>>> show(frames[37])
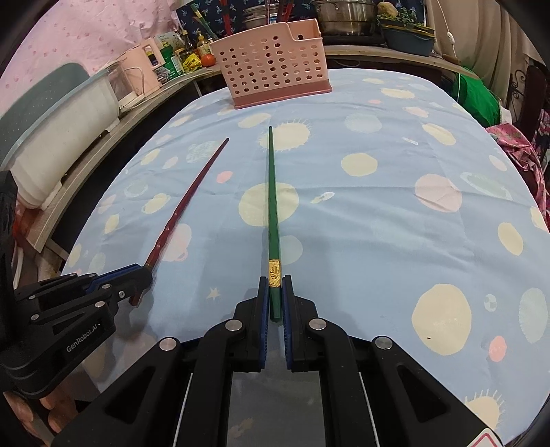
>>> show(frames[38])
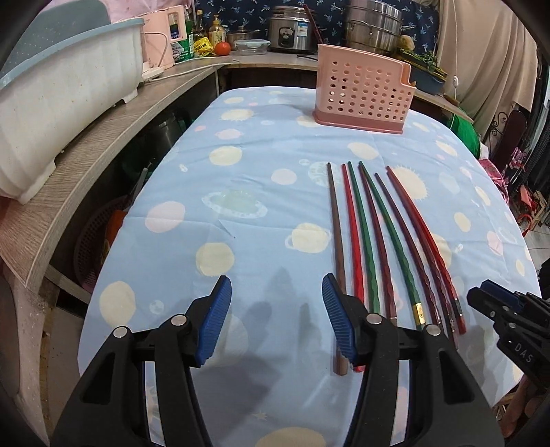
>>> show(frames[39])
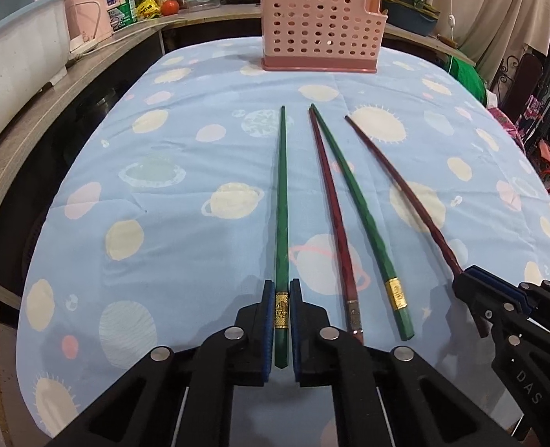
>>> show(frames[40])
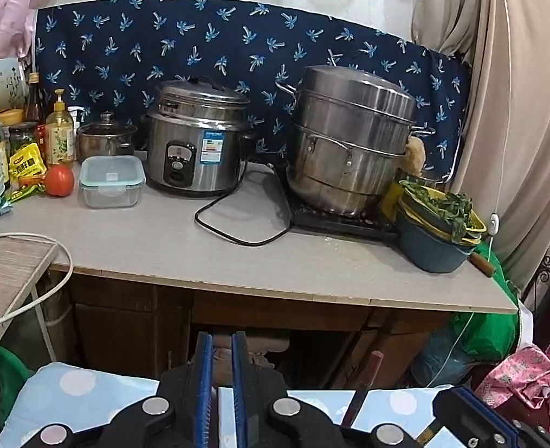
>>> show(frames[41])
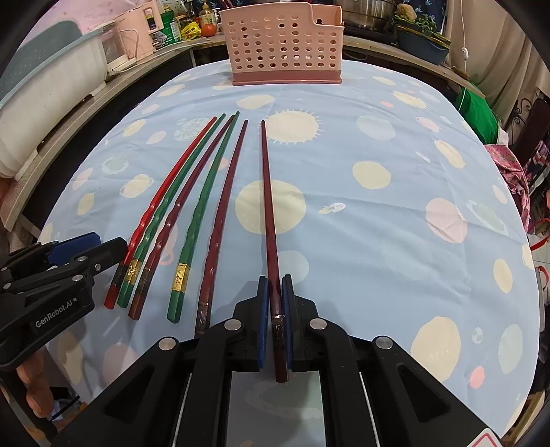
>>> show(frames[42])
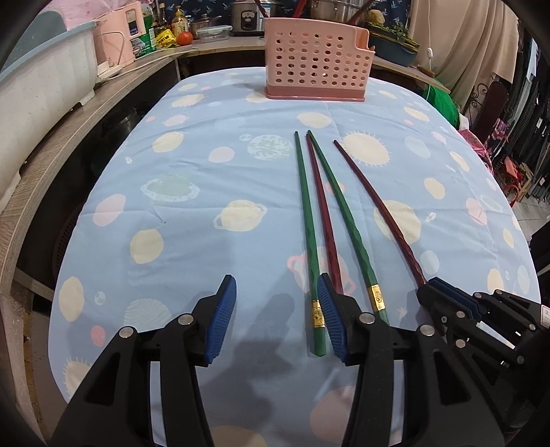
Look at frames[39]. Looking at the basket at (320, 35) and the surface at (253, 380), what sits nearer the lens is the surface at (253, 380).
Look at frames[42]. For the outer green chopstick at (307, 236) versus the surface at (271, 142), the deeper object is the surface at (271, 142).
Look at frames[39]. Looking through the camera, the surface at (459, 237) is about 15.6 cm away.
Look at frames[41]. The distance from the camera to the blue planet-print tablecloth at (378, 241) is 13.7 cm.
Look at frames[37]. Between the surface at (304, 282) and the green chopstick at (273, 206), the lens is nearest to the surface at (304, 282).
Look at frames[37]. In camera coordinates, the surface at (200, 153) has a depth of 27.3 cm.
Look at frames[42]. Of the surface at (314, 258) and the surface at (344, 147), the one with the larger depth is the surface at (344, 147).
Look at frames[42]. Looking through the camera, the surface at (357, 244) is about 16.3 cm away.
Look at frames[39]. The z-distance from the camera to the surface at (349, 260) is 14.5 cm.
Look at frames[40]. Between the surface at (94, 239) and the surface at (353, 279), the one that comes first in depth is the surface at (94, 239).
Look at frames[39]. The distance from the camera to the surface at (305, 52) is 28.1 cm.
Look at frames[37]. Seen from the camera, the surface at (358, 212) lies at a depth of 15.3 cm.
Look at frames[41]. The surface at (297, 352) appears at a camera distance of 6.3 cm.
